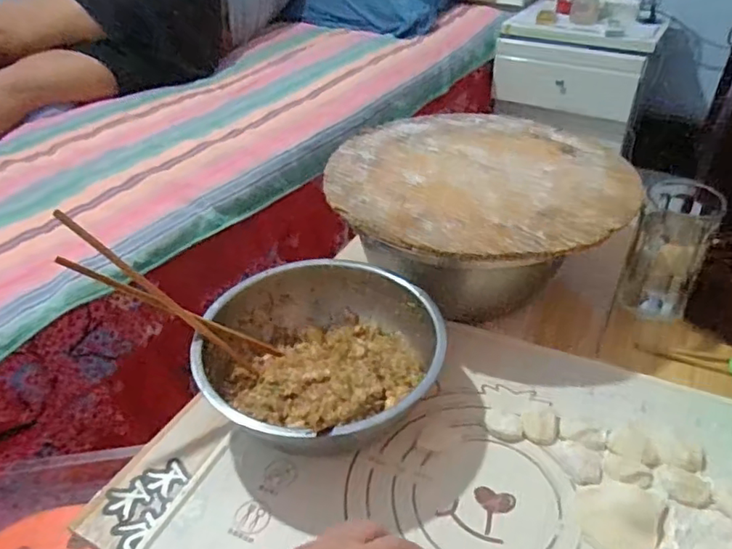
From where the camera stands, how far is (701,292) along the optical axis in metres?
0.663

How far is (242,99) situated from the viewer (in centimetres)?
136.7

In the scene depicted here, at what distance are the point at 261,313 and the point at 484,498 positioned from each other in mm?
286

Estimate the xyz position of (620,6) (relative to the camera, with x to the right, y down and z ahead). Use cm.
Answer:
(77.6, -81.8, 174.0)

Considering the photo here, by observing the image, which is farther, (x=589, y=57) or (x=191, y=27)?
(x=589, y=57)

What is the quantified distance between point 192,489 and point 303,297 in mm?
230

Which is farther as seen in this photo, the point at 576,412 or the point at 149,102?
the point at 149,102

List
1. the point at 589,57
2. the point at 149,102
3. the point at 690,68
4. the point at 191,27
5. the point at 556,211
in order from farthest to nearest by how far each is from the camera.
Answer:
the point at 690,68 → the point at 589,57 → the point at 191,27 → the point at 149,102 → the point at 556,211

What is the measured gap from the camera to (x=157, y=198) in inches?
38.24

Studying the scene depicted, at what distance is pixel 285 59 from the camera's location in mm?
1590

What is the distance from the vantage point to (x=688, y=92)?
1.950 metres

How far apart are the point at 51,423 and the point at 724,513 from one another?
0.817 metres

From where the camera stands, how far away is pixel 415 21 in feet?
5.590

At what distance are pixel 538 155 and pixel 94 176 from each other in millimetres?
763

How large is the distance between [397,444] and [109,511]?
252 mm

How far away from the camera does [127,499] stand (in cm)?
48.6

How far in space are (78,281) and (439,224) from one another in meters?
0.536

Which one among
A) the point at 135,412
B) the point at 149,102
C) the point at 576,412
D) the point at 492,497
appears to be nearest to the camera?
the point at 492,497

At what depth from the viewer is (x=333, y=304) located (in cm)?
64.6

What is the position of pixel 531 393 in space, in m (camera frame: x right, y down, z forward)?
(0.164, 0.118, 0.564)

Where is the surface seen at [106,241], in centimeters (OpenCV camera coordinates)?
(-39.8, -5.0, 86.8)

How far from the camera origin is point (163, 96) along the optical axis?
1.405 meters
